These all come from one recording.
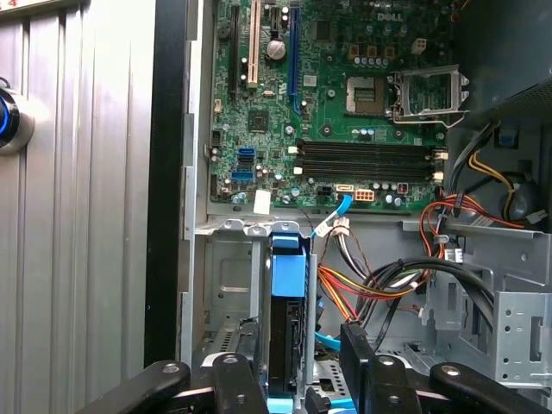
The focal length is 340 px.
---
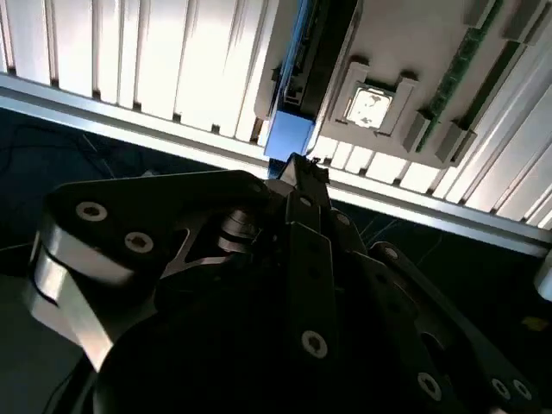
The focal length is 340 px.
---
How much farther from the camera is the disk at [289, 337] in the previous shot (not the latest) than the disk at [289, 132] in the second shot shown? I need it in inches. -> 2 inches
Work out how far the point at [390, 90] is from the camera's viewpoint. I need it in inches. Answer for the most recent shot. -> 12 inches
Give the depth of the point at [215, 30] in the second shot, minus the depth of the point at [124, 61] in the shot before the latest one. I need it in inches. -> -3 inches
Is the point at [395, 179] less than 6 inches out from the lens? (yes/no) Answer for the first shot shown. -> no
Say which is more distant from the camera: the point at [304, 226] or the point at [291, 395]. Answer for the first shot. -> the point at [304, 226]
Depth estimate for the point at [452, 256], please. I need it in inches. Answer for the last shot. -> 60 inches
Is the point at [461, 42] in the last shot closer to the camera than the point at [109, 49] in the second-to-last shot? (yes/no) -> yes
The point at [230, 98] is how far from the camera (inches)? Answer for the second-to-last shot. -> 14 inches
